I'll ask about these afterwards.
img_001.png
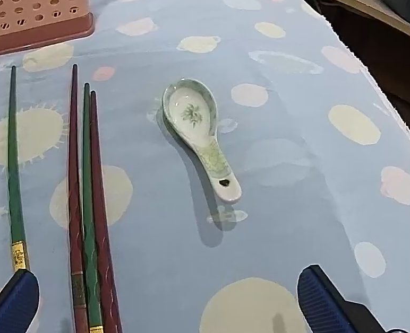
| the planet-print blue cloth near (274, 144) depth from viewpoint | 22cm |
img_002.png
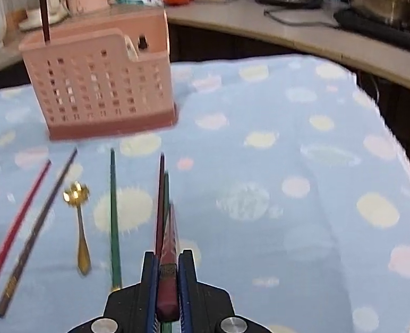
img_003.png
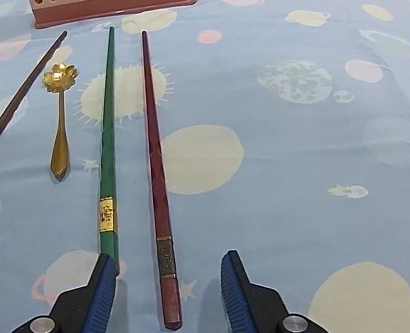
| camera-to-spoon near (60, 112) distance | 21cm |
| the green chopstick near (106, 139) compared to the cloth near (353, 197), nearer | the cloth |
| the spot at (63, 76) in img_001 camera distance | 27cm |
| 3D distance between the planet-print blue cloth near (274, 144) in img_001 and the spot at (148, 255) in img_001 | 11cm |
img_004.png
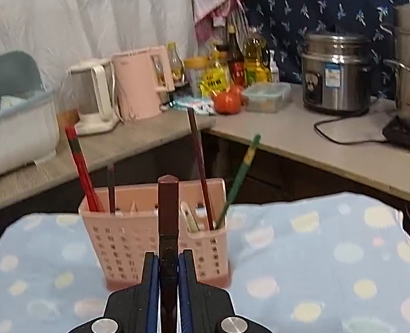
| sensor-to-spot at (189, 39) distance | 134cm |
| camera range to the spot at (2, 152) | 73cm |
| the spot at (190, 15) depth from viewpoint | 131cm |
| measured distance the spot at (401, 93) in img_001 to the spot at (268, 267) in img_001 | 70cm |
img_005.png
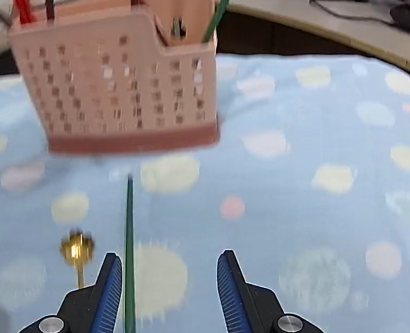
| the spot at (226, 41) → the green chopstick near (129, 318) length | 90cm |
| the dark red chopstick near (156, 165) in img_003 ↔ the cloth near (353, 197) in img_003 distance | 10cm |
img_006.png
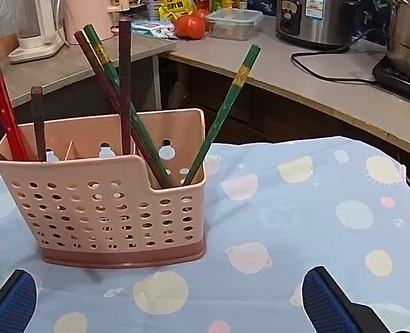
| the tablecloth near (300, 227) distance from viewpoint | 36cm |
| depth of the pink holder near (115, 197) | 27cm |
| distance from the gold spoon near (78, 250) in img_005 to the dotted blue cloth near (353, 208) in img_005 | 22cm |
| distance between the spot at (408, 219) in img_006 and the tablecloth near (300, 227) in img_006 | 15cm |
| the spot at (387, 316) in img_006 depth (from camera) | 27cm |
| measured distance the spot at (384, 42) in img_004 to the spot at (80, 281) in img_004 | 122cm |
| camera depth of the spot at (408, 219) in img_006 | 36cm |
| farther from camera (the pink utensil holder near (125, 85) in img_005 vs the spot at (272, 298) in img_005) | the pink utensil holder near (125, 85) in img_005 |
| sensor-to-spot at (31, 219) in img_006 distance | 29cm |
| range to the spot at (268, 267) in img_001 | 16cm |
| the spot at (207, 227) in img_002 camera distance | 30cm |
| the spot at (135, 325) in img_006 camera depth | 28cm |
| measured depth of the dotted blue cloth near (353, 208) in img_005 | 25cm |
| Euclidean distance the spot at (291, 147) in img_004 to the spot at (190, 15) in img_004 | 82cm |
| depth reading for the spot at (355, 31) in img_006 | 106cm |
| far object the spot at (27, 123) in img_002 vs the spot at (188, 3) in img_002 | the spot at (188, 3) in img_002 |
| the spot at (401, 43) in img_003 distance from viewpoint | 25cm |
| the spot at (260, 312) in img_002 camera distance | 23cm |
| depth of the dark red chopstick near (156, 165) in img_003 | 17cm |
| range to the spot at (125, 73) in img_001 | 27cm |
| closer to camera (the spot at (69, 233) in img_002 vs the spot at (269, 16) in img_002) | the spot at (69, 233) in img_002 |
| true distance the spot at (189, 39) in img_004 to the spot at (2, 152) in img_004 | 92cm |
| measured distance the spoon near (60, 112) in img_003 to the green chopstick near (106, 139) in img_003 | 5cm |
